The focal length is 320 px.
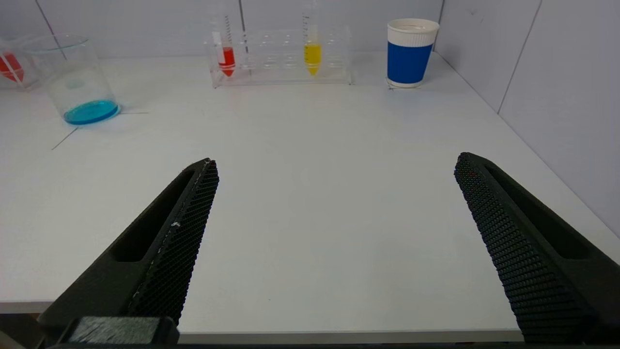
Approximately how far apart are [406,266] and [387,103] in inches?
11.50

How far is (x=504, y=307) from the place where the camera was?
0.742 feet

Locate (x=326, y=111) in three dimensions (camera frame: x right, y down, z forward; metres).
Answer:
(0.020, -0.099, 0.464)

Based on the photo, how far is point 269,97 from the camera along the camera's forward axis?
0.507 meters

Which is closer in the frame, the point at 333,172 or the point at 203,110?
the point at 333,172

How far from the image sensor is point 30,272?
25.9 centimetres

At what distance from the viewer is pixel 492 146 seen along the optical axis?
38.6cm

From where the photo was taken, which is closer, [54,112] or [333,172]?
[333,172]

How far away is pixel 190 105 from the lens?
490 millimetres

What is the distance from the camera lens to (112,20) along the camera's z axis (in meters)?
0.634

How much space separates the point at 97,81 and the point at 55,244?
259mm

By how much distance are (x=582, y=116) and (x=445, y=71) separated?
301 mm

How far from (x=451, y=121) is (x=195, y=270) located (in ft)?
1.211

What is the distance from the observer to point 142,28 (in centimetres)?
64.5

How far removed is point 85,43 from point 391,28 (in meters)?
0.421

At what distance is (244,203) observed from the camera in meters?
0.317

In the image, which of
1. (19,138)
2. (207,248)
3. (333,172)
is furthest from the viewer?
(19,138)

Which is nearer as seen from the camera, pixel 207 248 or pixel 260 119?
pixel 207 248

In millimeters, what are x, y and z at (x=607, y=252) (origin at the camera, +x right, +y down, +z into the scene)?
(245, 61, 260)

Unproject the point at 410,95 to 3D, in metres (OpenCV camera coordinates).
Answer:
(0.157, -0.132, 0.500)

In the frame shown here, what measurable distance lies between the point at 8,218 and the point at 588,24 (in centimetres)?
58.6

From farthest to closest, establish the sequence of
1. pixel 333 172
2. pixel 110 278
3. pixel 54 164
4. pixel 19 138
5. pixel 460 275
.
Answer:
pixel 19 138
pixel 54 164
pixel 333 172
pixel 460 275
pixel 110 278

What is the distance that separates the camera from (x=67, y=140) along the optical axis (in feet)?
1.382
